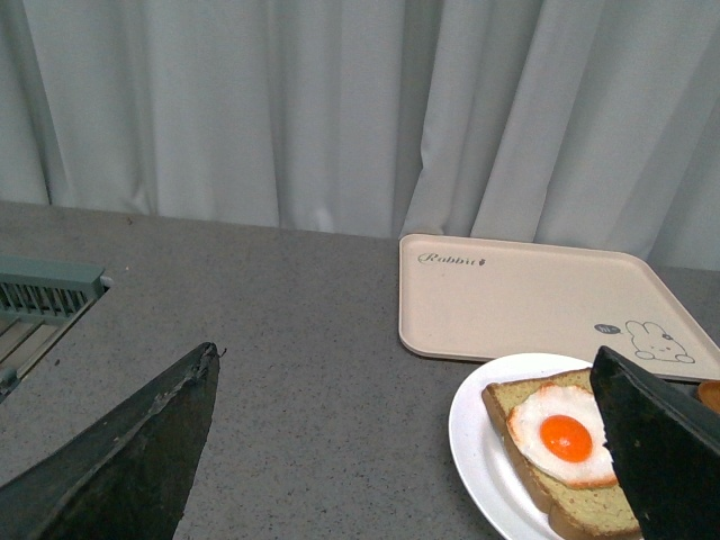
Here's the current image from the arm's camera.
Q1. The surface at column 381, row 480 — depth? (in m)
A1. It's roughly 0.370 m from the lens.

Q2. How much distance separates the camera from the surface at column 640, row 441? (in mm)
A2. It's roughly 82 mm from the lens.

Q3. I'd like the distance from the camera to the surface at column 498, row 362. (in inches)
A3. Maybe 17.7 in.

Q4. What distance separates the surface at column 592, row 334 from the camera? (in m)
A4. The surface at column 592, row 334 sits about 0.548 m away.

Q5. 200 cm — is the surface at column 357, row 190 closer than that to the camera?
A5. Yes

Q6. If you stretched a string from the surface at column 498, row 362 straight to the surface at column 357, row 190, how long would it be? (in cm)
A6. It comes to 34.3 cm.

